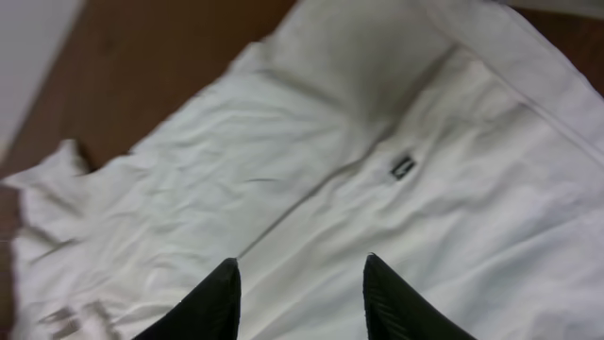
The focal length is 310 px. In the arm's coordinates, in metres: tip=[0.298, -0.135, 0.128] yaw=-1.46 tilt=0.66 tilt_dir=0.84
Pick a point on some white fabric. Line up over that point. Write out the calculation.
White fabric: pixel (382, 80)
Spot straight below the gripper: (391, 225)
Gap right in the image ≈ -0.005 m
Gap up in the image ≈ 0.107 m
Image right, in the arm's axes = (cos(yaw), sin(yaw)) = (cos(-1.46), sin(-1.46)) = (0.111, -0.994)
Image up, in the arm's axes = (-sin(yaw), cos(yaw)) = (0.994, 0.111)
Move = gap right × image right + gap up × image up = -0.005 × (0.111, -0.994) + 0.107 × (0.994, 0.111) = (0.106, 0.017) m
New position = tip + move = (0.298, -0.135) + (0.106, 0.017) = (0.404, -0.118) m
Distance to move = √(0.106² + 0.017²) = 0.107 m
Lined up already (within 0.02 m)? 0.107 ≥ 0.02, so no
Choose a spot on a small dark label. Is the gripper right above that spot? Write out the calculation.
Small dark label: pixel (406, 164)
Spot straight below the gripper: (391, 225)
Gap right in the image ≈ 0.011 m
Gap up in the image ≈ 0.044 m
Image right, in the arm's axes = (cos(yaw), sin(yaw)) = (cos(-1.46), sin(-1.46)) = (0.111, -0.994)
Image up, in the arm's axes = (-sin(yaw), cos(yaw)) = (0.994, 0.111)
Move = gap right × image right + gap up × image up = 0.011 × (0.111, -0.994) + 0.044 × (0.994, 0.111) = (0.045, -0.006) m
New position = tip + move = (0.298, -0.135) + (0.045, -0.006) = (0.343, -0.141) m
Distance to move = √(0.045² + (-0.006)²) = 0.045 m
Lined up (within 0.02 m)? 0.045 ≥ 0.02, so no
